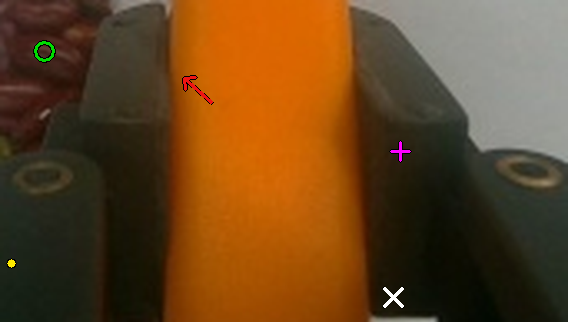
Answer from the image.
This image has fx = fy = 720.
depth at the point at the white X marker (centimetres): 8.4
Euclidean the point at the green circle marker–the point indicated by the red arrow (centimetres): 7.7
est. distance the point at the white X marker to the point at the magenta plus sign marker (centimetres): 1.9
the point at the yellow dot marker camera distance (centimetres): 5.9
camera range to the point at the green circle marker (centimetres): 13.8
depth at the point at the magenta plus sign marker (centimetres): 7.3
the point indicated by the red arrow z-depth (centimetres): 7.2
